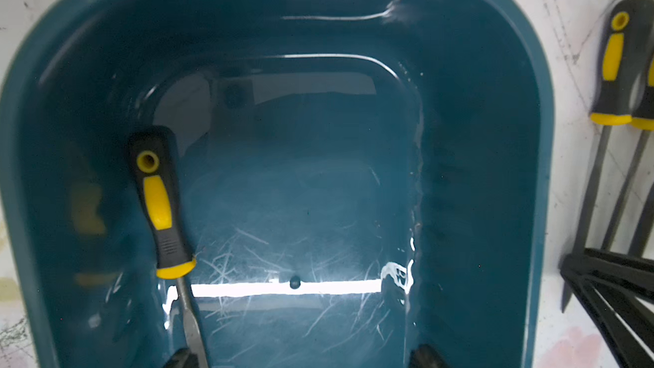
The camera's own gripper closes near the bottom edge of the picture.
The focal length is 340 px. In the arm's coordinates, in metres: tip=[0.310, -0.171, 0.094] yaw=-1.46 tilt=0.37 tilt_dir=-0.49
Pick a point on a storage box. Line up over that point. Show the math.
Storage box: pixel (536, 196)
Going straight down, the gripper lands at: (272, 256)
Offset right in the picture ≈ 0.086 m
Offset up in the picture ≈ 0.040 m
Picture right, in the arm's axes = (cos(yaw), sin(yaw)) = (cos(-1.46), sin(-1.46)) = (0.111, -0.994)
Picture up, in the arm's axes = (-sin(yaw), cos(yaw)) = (0.994, 0.111)
Move = offset right * picture right + offset up * picture up = 0.086 * (0.111, -0.994) + 0.040 * (0.994, 0.111) = (0.049, -0.081) m
Target = tip + move = (0.310, -0.171) + (0.049, -0.081) = (0.359, -0.252) m
Distance to move = sqrt(0.049^2 + (-0.081)^2) = 0.095 m
Lined up to begin with (within 0.02 m)? 0.095 >= 0.02, so no
